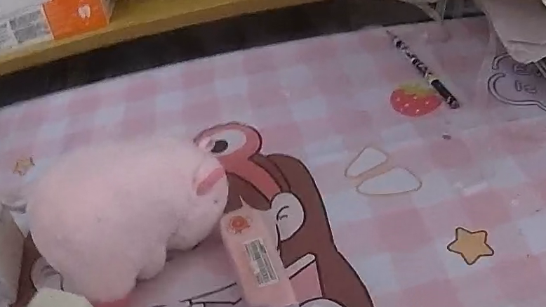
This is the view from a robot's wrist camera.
Prompt: Pushing it away from the image centre, which direction does the pink plush go: right or left?
Response: Left

Prompt: Which side of centre, left or right, is the only one the pink plush is present in?
Response: Left

